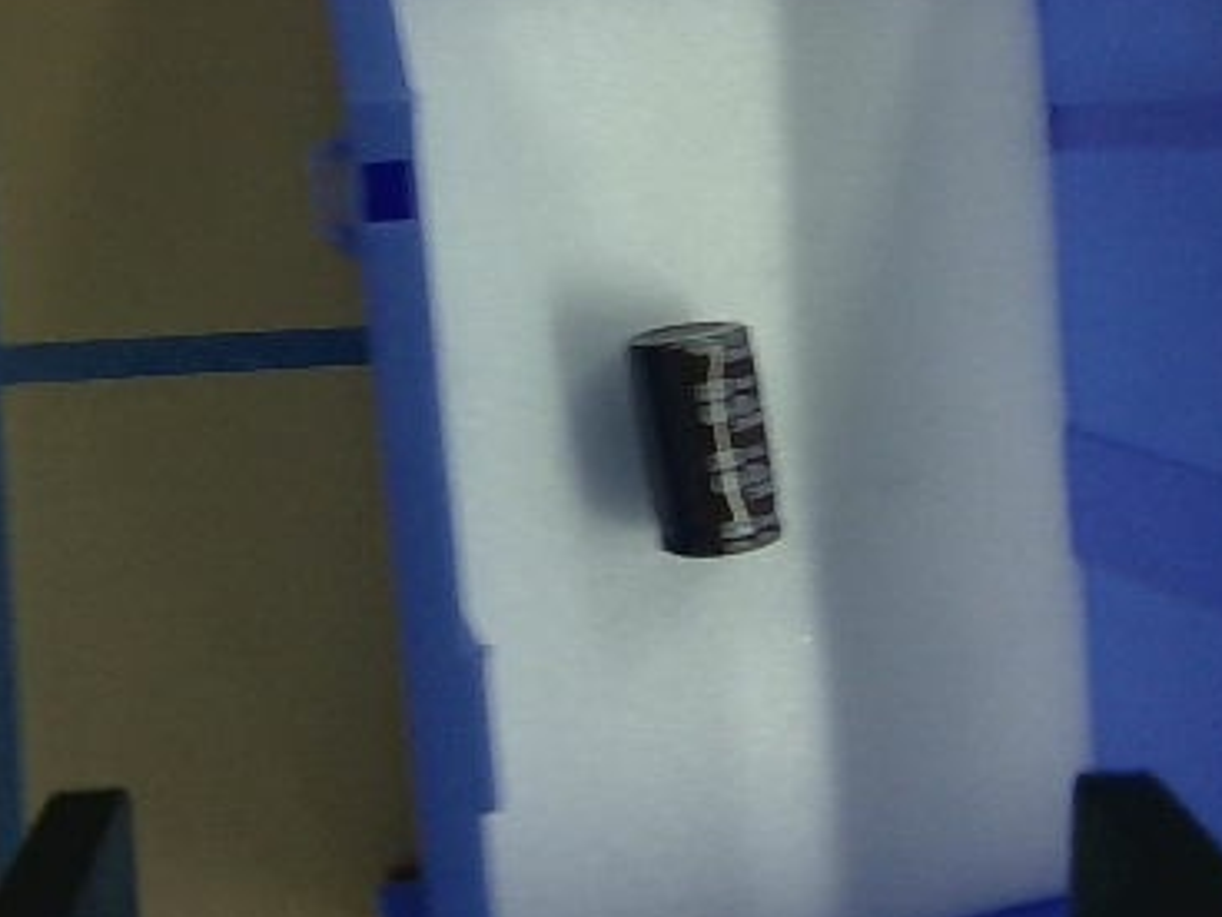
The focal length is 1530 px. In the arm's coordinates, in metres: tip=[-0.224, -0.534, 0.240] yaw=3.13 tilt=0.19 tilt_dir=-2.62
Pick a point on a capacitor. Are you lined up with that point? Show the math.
Capacitor: at (692, 370)
Going straight down, the gripper lands at: (434, 566)
Error right in the picture ≈ 0.074 m
Error up in the picture ≈ 0.028 m
Picture right, in the arm's axes = (cos(yaw), sin(yaw)) = (cos(3.13), sin(3.13)) = (-1.000, 0.012)
Picture up, in the arm's axes = (-sin(yaw), cos(yaw)) = (-0.012, -1.000)
Move = error right × picture right + error up × picture up = 0.074 × (-1.000, 0.012) + 0.028 × (-0.012, -1.000) = (-0.074, -0.027) m
Target = tip + move = (-0.224, -0.534) + (-0.074, -0.027) = (-0.298, -0.561) m
Length of the move = √((-0.074)² + (-0.027)²) = 0.079 m
Lined up (within 0.02 m)? 0.079 ≥ 0.02, so no
